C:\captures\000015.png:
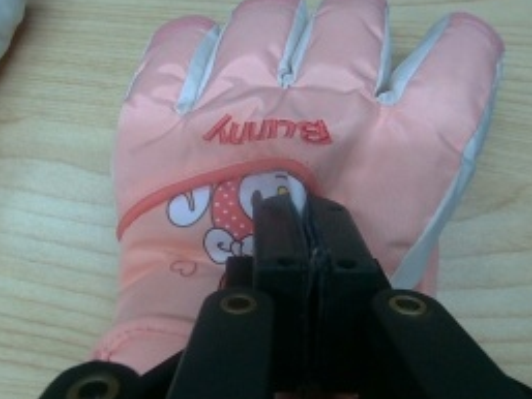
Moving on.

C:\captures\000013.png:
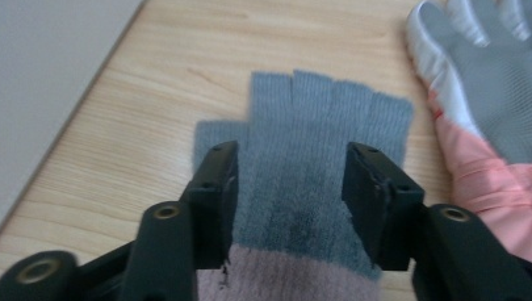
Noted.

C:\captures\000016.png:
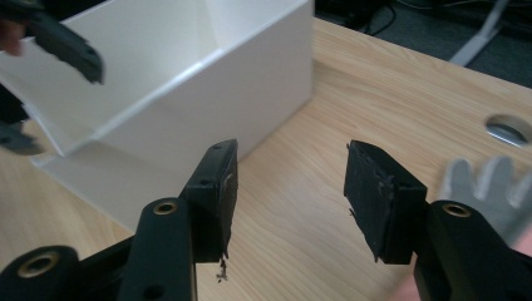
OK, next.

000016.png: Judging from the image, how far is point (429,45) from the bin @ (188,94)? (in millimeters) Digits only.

1537

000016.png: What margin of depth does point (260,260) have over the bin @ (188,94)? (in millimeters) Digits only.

39

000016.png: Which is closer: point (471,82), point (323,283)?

point (323,283)

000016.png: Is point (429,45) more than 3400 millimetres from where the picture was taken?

no

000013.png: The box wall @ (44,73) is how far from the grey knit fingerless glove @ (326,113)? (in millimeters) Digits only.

156

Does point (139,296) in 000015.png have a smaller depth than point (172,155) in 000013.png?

yes

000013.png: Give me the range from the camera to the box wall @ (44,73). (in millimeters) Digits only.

154

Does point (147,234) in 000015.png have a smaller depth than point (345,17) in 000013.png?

yes

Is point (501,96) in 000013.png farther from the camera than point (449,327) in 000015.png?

yes

